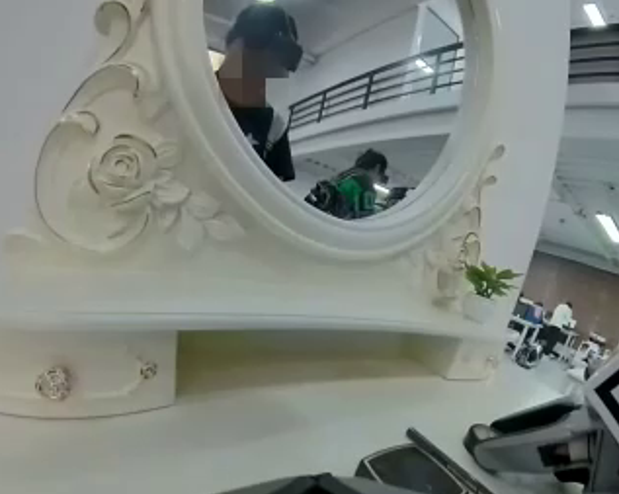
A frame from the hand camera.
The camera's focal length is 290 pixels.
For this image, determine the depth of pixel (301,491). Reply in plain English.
From the lens, pixel (301,491) is about 7.4 cm away.

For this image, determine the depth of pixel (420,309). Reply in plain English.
From the lens, pixel (420,309) is about 44.1 cm away.

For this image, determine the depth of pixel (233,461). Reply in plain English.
From the lens, pixel (233,461) is about 16.5 cm away.

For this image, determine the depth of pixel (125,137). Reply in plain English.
From the lens, pixel (125,137) is about 25.5 cm away.

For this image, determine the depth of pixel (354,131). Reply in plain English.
From the lens, pixel (354,131) is about 489.9 cm away.

